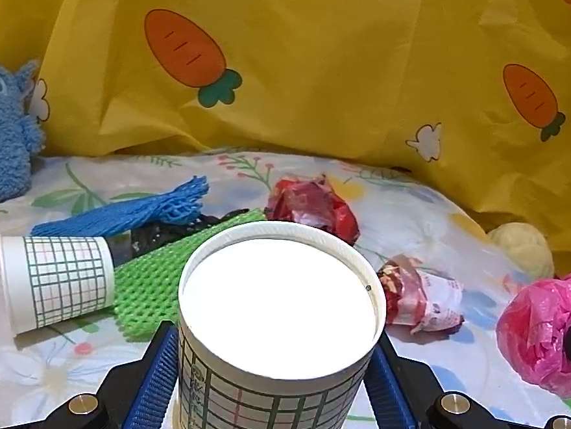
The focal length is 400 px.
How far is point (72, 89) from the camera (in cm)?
39.8
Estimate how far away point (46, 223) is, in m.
0.330
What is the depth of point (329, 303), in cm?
9.4
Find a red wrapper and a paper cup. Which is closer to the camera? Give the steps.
Red wrapper: at (312, 203), depth ~ 36.1 cm
Paper cup: at (56, 279), depth ~ 22.0 cm
Compare the depths: 22.0 < 36.1
Closer: paper cup
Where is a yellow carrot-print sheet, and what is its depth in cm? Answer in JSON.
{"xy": [535, 15], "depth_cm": 46.2}
